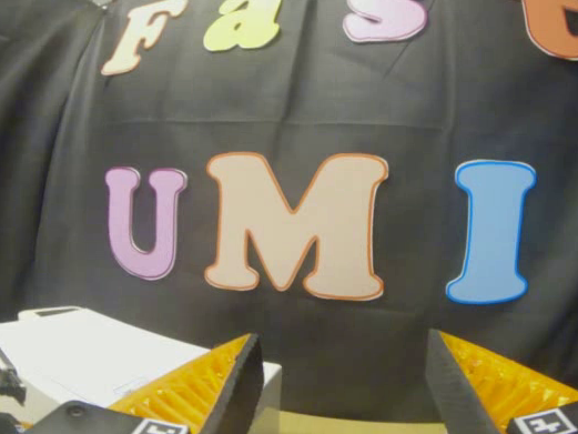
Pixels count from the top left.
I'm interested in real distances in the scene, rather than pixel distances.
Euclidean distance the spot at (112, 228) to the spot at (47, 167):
16 inches.
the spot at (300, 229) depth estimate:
28 inches.
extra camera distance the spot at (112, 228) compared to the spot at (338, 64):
7 inches.
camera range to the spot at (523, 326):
22 inches.
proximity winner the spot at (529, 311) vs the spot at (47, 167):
The spot at (529, 311).
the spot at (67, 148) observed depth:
38 inches.
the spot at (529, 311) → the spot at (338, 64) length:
28 inches.
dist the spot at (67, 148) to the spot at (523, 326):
52 inches.
